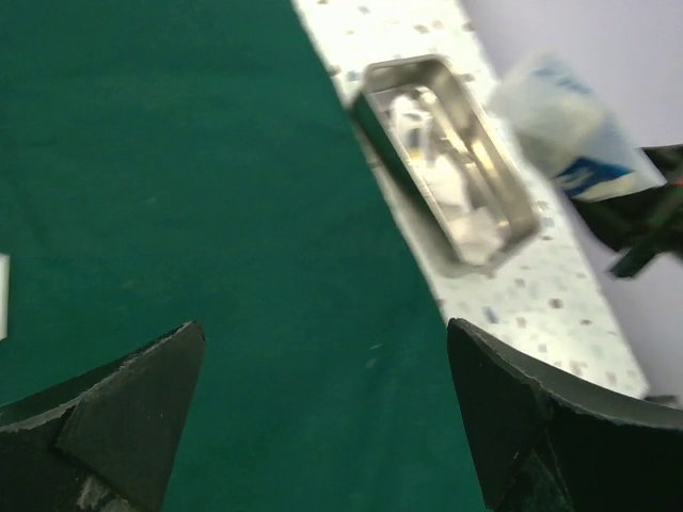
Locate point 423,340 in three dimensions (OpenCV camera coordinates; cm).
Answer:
(6.9, 7.5, 38.6)

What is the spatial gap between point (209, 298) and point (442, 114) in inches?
14.58

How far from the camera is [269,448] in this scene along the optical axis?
0.292 metres

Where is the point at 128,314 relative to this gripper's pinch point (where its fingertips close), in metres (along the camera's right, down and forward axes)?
(-0.138, 0.012, 0.126)

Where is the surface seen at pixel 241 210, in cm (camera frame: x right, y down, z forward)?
(-8.7, -4.0, 34.0)

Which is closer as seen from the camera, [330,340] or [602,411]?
[602,411]

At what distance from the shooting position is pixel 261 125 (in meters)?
0.376

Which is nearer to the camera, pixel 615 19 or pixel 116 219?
pixel 116 219

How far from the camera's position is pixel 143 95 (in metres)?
0.328

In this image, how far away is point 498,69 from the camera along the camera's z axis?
65.3cm

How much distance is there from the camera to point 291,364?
1.050ft

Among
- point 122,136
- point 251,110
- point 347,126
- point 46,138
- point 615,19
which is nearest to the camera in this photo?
point 46,138

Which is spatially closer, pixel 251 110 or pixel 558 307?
pixel 251 110

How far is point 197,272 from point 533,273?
0.397 m

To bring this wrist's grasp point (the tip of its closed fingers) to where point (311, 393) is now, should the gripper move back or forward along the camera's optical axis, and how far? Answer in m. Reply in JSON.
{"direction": "forward", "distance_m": 0.171}

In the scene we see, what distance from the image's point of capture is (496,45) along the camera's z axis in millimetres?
642

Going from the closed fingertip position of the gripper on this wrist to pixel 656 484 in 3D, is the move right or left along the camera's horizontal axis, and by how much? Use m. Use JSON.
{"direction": "right", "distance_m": 0.049}

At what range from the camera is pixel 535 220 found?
481 mm

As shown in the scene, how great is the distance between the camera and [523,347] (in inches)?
18.15

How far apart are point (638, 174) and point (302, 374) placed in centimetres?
25.5

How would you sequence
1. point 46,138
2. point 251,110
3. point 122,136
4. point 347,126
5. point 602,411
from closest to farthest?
point 602,411
point 46,138
point 122,136
point 251,110
point 347,126

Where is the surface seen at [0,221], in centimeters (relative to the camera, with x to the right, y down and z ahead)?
(-21.6, -2.4, 25.5)

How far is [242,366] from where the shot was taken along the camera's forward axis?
0.988ft

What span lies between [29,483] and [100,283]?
0.774 ft

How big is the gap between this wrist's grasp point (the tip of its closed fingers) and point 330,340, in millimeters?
199

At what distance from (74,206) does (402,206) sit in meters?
0.291

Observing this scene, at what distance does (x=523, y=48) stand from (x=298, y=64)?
15.18 inches
